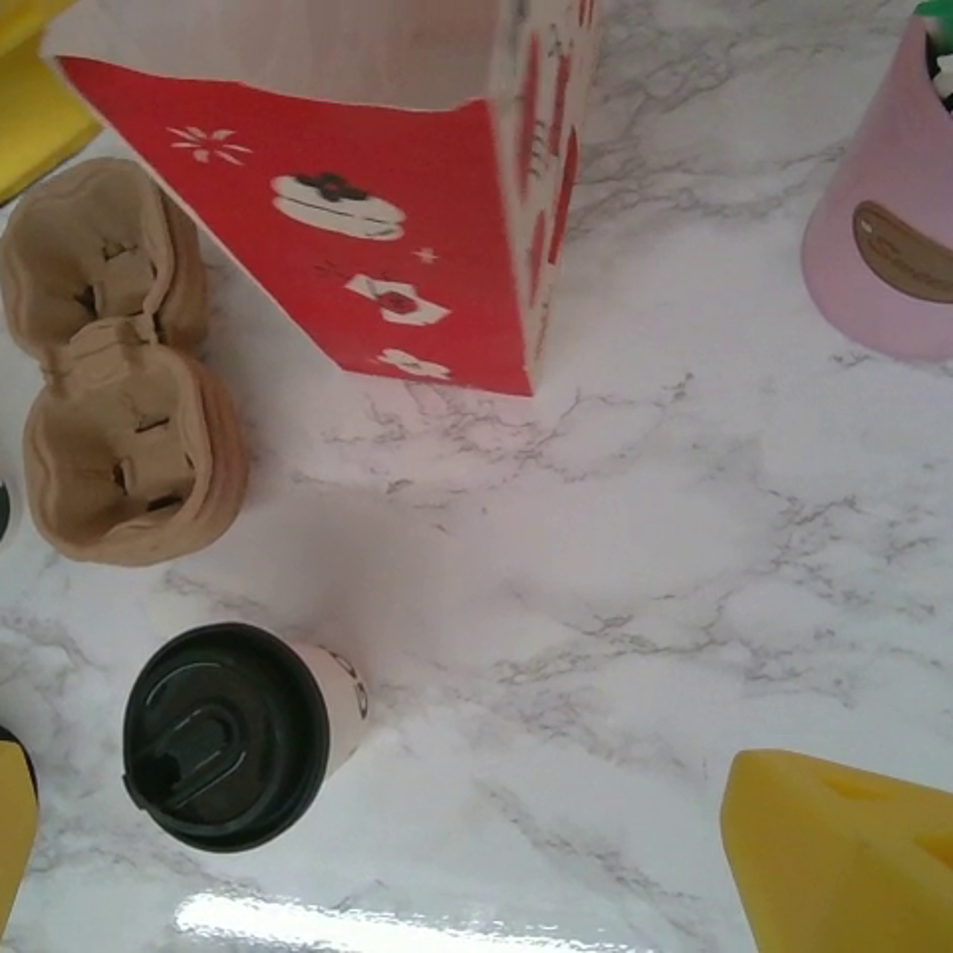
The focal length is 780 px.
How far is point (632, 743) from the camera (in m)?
0.369
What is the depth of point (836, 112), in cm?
38.5
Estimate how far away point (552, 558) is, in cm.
39.3
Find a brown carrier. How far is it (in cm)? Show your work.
Pixel: (116, 368)
Endpoints: (94, 160), (150, 565)
Apparent size = √((150 − 94)² + (565 − 160)²) = 409 px
Actual size ≈ 22.1 cm
Distance = focal length × actual size / apparent size = 780 × 22.1 / 409 = 42.1 cm
